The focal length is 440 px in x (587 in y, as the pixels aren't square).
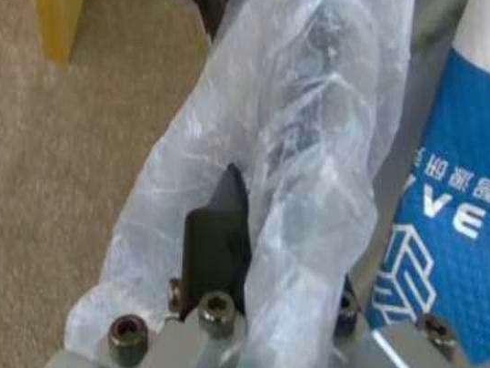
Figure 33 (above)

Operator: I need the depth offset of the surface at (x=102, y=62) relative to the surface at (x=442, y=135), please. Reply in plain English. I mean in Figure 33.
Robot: About 31.4 centimeters further away.
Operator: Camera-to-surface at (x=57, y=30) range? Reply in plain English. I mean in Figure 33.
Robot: Maybe 42.9 centimeters.
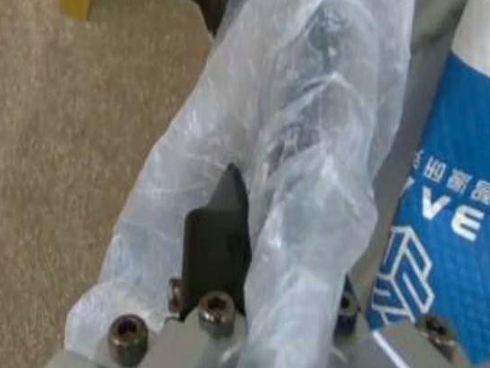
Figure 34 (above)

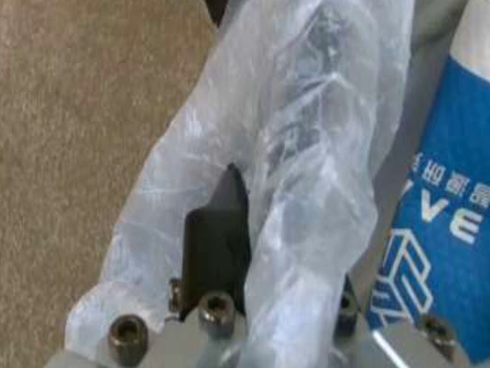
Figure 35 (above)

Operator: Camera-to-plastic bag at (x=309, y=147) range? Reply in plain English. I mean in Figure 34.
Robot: 11.0 centimeters.
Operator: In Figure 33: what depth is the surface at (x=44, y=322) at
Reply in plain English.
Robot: Estimated at 37.9 centimeters.
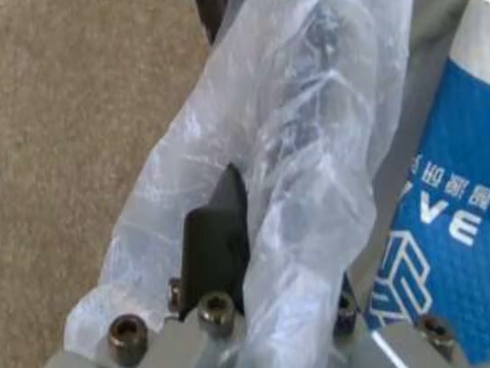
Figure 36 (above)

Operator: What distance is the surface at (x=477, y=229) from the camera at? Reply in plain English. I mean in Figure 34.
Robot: Around 15.2 centimeters.
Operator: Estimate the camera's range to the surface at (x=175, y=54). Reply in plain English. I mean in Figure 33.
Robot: The depth is 49.9 centimeters.
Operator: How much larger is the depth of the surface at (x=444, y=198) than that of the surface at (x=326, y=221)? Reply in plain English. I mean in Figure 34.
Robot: By about 4.8 centimeters.
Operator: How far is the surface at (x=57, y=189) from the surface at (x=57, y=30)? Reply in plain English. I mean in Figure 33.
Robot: It's about 11.9 centimeters.
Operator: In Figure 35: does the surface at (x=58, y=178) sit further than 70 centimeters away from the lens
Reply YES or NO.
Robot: NO
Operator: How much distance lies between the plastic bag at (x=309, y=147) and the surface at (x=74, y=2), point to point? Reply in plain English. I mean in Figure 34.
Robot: Approximately 37.8 centimeters.
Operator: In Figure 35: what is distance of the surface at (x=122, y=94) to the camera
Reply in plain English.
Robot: Roughly 40.1 centimeters from the viewpoint.
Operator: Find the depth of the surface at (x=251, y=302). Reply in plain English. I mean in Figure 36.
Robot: Around 10.4 centimeters.
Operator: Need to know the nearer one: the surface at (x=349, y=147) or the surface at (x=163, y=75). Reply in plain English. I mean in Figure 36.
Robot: The closer one is the surface at (x=349, y=147).
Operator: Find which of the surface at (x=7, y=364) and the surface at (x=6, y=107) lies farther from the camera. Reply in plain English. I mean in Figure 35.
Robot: The farther one is the surface at (x=6, y=107).
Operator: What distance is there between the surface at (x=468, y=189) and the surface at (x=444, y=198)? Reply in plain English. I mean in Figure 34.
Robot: ~0.8 centimeters
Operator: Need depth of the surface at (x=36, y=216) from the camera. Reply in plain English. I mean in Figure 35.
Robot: Its depth is about 35.0 centimeters.
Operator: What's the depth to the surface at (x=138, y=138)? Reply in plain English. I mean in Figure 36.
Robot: Its depth is about 38.5 centimeters.
